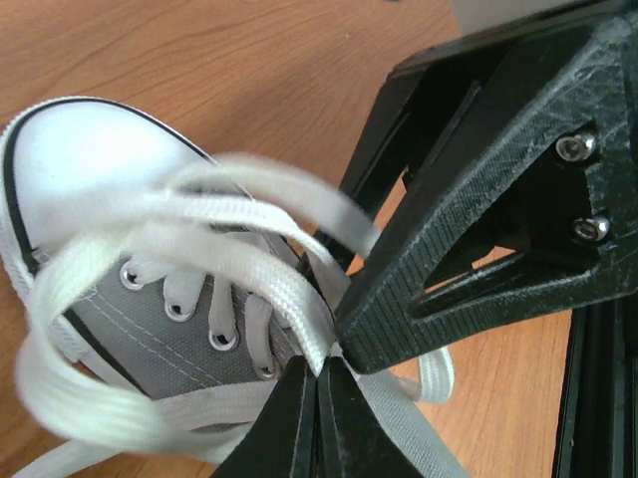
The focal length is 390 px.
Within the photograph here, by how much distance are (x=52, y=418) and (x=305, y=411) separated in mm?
84

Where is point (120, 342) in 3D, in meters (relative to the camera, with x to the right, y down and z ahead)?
(-0.058, 0.030, 0.115)

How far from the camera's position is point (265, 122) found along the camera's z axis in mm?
227

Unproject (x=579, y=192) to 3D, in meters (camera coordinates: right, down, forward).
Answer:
(0.058, -0.011, 0.085)

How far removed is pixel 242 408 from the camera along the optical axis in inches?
4.12

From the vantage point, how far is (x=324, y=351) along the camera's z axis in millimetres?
86

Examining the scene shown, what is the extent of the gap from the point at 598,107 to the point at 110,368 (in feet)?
0.46

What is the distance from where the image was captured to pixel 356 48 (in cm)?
30.1

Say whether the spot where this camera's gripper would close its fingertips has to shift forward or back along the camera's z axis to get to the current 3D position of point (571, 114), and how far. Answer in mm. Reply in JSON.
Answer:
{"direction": "back", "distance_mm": 20}

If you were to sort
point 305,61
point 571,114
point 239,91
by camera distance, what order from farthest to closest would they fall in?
point 305,61 > point 239,91 > point 571,114

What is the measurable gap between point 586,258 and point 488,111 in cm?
4.4

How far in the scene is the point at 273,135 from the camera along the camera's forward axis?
22.6cm

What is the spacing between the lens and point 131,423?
4.30 inches

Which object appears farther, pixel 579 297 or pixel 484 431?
pixel 484 431

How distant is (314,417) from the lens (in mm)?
71

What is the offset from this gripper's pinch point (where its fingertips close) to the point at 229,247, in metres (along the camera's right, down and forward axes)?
(-0.023, -0.033, 0.007)

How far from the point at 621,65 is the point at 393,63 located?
26.4 centimetres

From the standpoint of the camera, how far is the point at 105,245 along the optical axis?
11.2cm

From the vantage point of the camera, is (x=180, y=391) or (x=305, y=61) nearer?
(x=180, y=391)

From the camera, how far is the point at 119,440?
0.359 feet

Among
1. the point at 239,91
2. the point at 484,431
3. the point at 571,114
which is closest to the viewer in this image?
the point at 571,114

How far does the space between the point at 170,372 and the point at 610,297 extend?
120 mm

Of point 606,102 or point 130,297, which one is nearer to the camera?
point 606,102

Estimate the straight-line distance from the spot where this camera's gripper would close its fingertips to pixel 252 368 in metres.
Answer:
0.03

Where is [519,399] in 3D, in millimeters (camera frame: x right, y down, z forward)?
(116, 90, 219)

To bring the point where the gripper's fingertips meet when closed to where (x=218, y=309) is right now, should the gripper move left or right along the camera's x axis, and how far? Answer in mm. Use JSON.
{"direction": "left", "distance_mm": 29}

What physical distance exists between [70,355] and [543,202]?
0.473 feet
